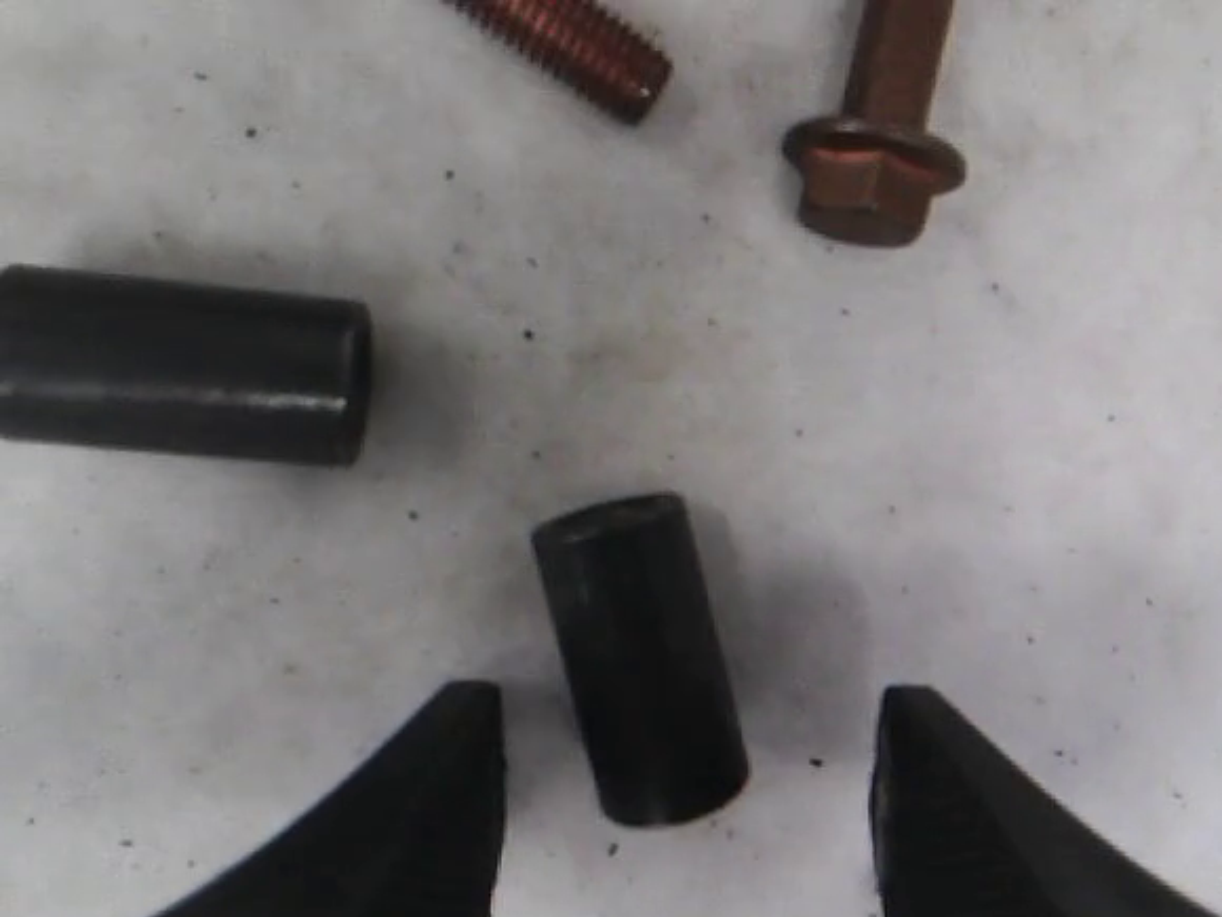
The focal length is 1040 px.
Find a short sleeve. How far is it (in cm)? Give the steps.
Location: (639, 658)
Edges: (603, 502), (684, 820)
Size in the image = √((684 - 603)² + (820 - 502)²) = 328 px
Physical size ≈ 3.6 cm
Depth = focal length · physical size / size in the image = 1040 · 3.6 / 328 = 11.4 cm
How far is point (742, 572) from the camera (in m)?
0.127
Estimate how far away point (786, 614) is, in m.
0.129
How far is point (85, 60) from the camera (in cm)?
10.9
